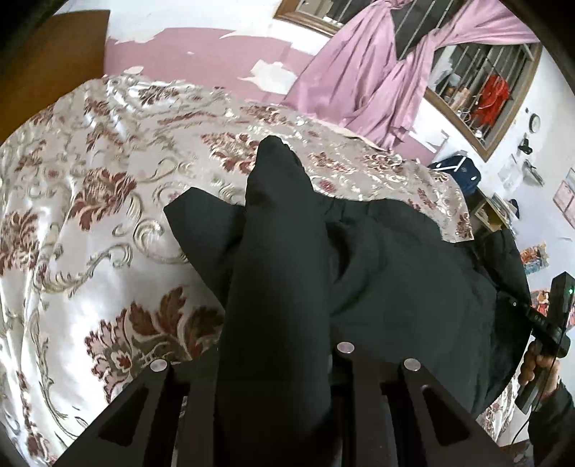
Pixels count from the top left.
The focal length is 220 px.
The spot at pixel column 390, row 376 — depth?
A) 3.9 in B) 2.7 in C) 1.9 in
B
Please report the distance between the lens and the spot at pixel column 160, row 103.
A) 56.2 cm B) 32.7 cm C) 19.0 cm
A
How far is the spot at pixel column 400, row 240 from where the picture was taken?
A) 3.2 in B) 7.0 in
B
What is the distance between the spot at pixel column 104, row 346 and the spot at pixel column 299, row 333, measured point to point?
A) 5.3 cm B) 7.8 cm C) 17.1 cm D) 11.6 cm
C
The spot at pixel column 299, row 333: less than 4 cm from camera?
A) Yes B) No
B
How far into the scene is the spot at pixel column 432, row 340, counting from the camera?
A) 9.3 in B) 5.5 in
B
